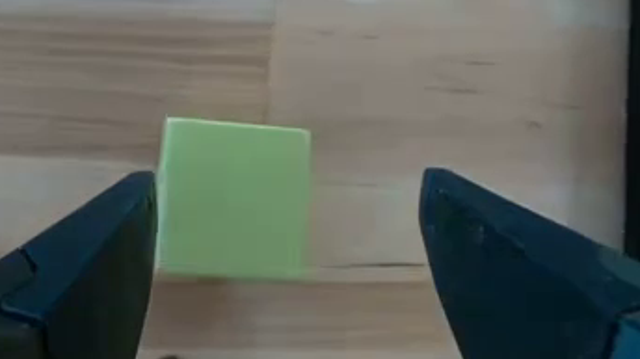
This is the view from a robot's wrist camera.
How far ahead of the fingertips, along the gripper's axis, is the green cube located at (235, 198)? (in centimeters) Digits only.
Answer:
1.0
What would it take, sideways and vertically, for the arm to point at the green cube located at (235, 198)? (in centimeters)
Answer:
left: 1.2 and down: 0.6
